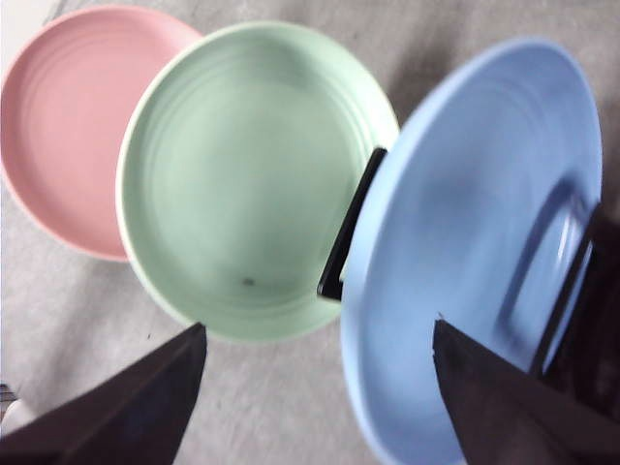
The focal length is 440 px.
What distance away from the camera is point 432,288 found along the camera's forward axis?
8.24 inches

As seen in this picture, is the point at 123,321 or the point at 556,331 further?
the point at 123,321

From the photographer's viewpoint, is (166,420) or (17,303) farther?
(17,303)

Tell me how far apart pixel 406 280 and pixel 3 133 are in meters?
0.311

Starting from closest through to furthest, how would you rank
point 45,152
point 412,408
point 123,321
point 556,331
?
point 412,408 < point 556,331 < point 45,152 < point 123,321

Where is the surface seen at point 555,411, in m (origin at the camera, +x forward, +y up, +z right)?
(0.076, -0.031, 0.041)

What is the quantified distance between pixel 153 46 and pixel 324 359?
290 millimetres

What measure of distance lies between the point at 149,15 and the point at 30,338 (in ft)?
1.350

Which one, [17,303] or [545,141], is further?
[17,303]

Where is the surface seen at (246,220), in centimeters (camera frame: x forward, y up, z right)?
(29.2, 0.7, -4.8)

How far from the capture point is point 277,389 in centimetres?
35.0

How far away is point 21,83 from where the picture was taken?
1.072ft

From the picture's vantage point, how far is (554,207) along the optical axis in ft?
0.803

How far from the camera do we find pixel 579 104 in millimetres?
208

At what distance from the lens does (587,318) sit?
25.2cm

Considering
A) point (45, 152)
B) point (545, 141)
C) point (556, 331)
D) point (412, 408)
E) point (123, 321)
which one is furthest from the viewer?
point (123, 321)

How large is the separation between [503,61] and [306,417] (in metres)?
0.276

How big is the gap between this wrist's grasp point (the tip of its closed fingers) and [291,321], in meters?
0.185

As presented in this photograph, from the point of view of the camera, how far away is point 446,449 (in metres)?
0.189

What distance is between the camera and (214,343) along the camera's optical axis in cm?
38.5

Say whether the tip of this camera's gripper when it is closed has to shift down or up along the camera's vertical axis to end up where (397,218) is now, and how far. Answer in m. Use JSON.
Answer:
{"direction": "up", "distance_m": 0.035}

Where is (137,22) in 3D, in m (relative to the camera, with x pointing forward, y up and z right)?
(0.352, 0.167, -0.145)

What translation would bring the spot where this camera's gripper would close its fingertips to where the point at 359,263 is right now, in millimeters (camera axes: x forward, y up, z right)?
(29, 18, 14)

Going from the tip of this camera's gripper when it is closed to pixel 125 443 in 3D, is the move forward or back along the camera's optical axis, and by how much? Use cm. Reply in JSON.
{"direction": "back", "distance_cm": 4.2}

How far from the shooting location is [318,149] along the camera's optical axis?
312 mm

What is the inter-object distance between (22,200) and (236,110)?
18.1 cm

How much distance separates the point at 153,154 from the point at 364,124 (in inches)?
5.71
